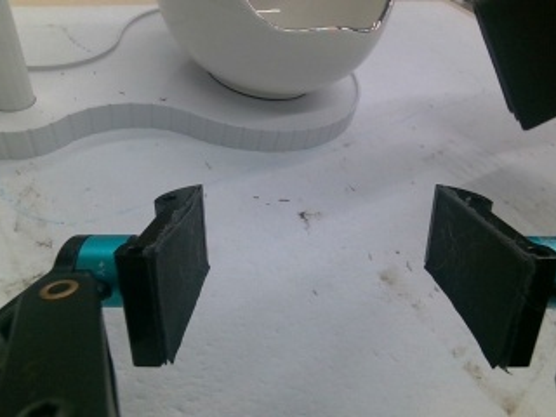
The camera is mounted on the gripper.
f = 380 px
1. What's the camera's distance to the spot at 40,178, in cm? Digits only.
17.4
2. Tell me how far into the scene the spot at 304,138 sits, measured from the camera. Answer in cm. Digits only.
22.9
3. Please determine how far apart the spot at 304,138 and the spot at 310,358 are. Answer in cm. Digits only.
13.1
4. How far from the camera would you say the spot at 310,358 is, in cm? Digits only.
14.5
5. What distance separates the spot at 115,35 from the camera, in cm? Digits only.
25.6
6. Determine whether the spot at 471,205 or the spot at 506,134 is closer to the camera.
spot at 471,205
